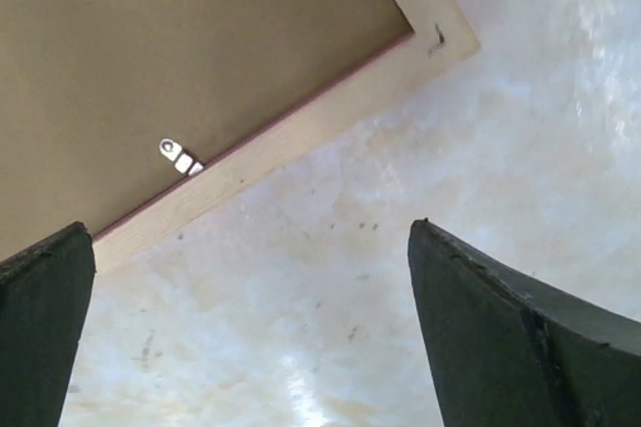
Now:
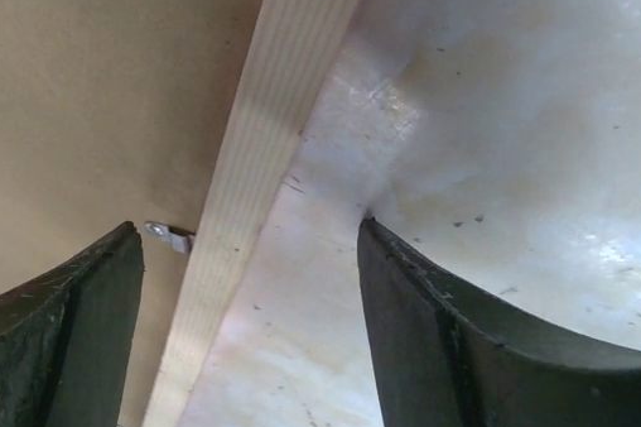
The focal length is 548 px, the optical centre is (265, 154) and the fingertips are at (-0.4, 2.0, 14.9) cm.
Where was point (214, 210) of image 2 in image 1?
[237, 158]
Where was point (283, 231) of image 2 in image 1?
[250, 189]
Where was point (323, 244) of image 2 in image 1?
[269, 208]
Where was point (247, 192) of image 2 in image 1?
[262, 158]
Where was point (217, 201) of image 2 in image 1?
[243, 155]
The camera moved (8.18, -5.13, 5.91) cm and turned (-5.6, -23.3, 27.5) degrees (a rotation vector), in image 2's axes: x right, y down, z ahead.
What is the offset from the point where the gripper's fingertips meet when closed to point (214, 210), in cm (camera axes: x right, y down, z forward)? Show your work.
In image 1: (237, 158)
Lens distortion: small
With the camera's turn undone = (237, 158) rotated by (5.6, 23.3, -27.5) degrees = (452, 62)
Disparity in x = 452 - 214 = 238 px
Pixels from centre = 452 - 265 = 187 px
Depth = (focal length * move right - pixels from centre * move ahead) / disparity = (548 * 8.18 - 187 * 5.91) / 238 = (4482.64 - 1105.17) / 238 = 3377.47 / 238 = 14.2 cm
Right of the camera = (x - centre x) * depth / focal length = (214 - 265) * 14.2 / 548 = -1.3 cm
Down from the camera = (y - centre y) * depth / focal length = (210 - 154) * 14.2 / 548 = 1.5 cm
From the fingertips = (right, down, depth) - fingertips = (-1.3, 1.5, 14.2) - (-0.4, 2.0, 14.9) = (-0.9, -0.5, -0.7) cm
If I closed now, would that point be between the fingertips? yes
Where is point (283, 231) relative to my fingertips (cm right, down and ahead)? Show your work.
In image 1: (250, 189)
Lens distortion: small
With the camera's turn undone = (250, 189) rotated by (5.6, 23.3, -27.5) degrees = (481, 85)
Disparity in x = 481 - 283 = 198 px
Pixels from centre = 481 - 265 = 216 px
Depth = (focal length * move right - pixels from centre * move ahead) / disparity = (548 * 8.18 - 216 * 5.91) / 198 = (4482.64 - 1276.56) / 198 = 3206.08 / 198 = 16.2 cm
Right of the camera = (x - centre x) * depth / focal length = (283 - 265) * 16.2 / 548 = 0.5 cm
Down from the camera = (y - centre y) * depth / focal length = (231 - 154) * 16.2 / 548 = 2.3 cm
From the fingertips = (right, down, depth) - fingertips = (0.5, 2.3, 16.2) - (-0.4, 2.0, 14.9) = (0.9, 0.3, 1.3) cm
If I closed now, would that point be between the fingertips? maybe
